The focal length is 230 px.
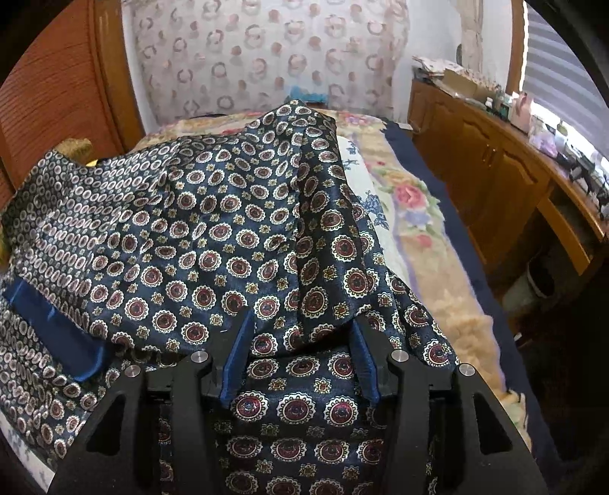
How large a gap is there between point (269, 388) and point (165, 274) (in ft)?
0.29

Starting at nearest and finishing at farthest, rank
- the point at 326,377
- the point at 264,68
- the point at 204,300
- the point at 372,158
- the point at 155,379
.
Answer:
the point at 155,379, the point at 326,377, the point at 204,300, the point at 372,158, the point at 264,68

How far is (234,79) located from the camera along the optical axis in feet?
4.79

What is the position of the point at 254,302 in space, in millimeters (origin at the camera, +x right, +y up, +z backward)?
(-23, -26, -120)

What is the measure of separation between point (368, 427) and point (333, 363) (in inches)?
1.30

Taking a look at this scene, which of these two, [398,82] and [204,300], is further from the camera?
[398,82]

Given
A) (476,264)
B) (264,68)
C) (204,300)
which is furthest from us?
(264,68)

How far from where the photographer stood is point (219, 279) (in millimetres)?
126

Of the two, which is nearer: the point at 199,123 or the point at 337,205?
the point at 337,205

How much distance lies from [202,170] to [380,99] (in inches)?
76.85

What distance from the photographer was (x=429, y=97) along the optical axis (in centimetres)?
122.5

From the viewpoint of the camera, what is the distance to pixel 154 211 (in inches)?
5.96

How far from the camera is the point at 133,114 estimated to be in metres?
1.42

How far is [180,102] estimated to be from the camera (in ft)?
5.11

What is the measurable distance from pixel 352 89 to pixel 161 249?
1.95m

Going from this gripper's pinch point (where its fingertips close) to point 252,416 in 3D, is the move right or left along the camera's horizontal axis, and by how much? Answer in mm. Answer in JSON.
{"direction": "left", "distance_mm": 19}

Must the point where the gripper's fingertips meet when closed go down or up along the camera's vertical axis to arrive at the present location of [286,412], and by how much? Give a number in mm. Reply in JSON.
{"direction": "down", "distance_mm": 26}

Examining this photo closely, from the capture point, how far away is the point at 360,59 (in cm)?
129.6

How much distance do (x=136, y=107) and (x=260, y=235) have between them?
7.741 feet

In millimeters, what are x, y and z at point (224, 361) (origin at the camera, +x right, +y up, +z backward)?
(-26, -38, -72)

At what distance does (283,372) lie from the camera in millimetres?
92

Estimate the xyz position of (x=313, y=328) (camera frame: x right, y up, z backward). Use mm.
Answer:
(6, -34, -101)

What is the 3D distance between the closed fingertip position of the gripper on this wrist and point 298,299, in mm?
20

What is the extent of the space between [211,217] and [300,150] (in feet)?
0.28

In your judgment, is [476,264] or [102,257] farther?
[476,264]

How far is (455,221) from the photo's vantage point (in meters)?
0.56

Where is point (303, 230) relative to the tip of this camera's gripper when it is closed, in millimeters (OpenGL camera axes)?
(1, 49, -7)
